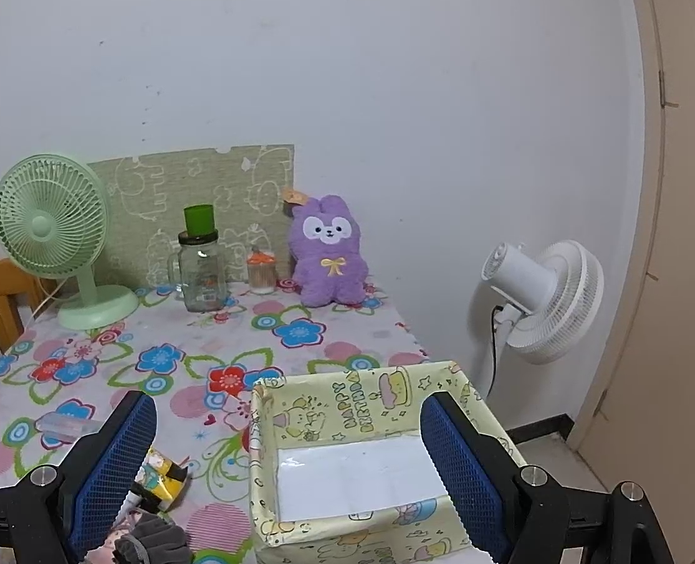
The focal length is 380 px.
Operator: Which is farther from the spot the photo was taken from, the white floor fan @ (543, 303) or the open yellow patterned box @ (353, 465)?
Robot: Looks like the white floor fan.
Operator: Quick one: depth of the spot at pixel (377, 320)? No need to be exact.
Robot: 0.65 meters.
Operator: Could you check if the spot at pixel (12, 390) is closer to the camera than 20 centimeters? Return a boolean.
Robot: false
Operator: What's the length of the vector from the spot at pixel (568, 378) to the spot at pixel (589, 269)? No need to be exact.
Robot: Estimated: 0.69 meters.
